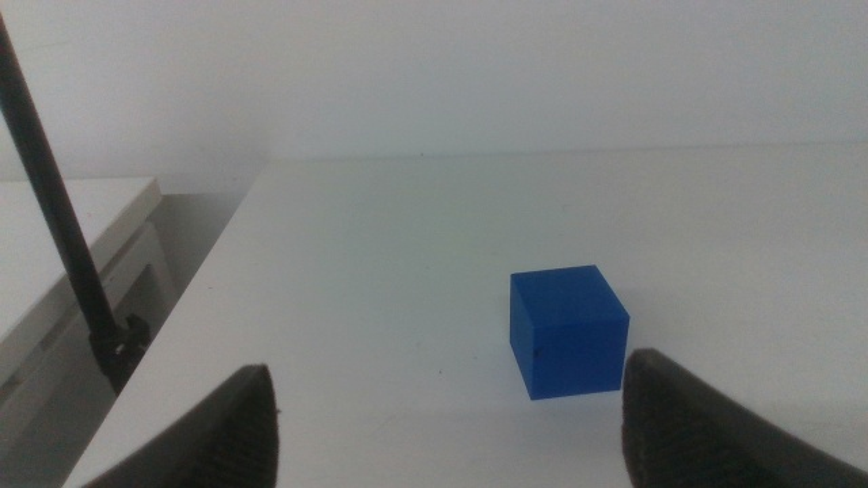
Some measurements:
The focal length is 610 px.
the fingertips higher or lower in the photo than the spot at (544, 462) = higher
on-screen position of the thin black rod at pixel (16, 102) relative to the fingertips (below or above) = above
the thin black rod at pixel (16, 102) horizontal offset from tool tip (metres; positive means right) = -0.269
